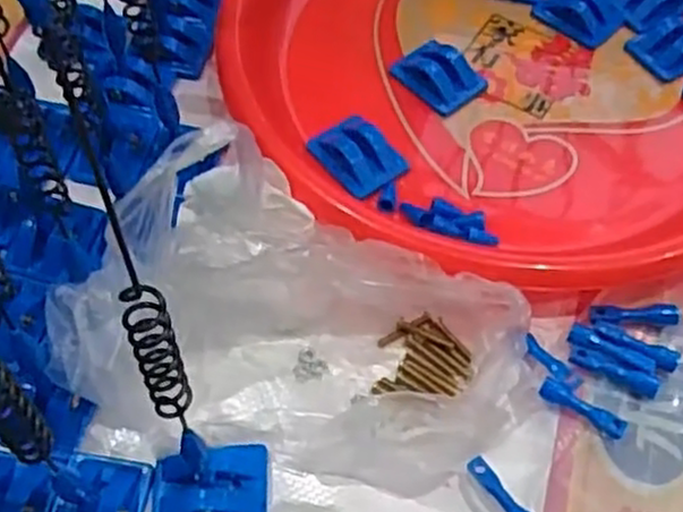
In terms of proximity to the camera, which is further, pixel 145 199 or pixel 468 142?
pixel 468 142

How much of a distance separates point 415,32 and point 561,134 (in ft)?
0.349

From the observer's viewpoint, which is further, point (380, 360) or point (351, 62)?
point (351, 62)

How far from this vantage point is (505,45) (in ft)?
1.474

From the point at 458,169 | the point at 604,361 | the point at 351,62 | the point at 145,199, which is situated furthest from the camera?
the point at 351,62

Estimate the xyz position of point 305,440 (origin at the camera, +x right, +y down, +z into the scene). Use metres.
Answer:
(-0.015, 0.074, 0.326)

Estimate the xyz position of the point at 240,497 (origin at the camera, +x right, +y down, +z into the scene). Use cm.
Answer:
(-3.9, 9.4, 31.8)

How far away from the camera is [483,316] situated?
35.2cm

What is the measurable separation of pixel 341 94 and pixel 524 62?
0.103 m

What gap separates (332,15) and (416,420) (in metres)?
0.250

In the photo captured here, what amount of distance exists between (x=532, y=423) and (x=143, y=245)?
0.175m

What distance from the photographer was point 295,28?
446 mm

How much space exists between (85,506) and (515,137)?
0.266 meters

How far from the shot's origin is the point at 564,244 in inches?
14.84

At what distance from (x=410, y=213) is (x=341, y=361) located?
8.2cm

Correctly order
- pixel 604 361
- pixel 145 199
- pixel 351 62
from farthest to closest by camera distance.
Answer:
pixel 351 62, pixel 604 361, pixel 145 199

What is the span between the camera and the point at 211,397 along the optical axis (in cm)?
34.2

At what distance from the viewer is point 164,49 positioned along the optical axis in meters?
0.440

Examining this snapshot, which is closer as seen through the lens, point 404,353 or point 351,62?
point 404,353

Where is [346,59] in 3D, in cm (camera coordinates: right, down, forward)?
(0.3, -10.9, 44.8)

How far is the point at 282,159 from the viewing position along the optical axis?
0.383 metres

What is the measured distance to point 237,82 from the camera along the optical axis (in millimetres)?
401

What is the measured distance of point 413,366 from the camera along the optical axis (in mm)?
351
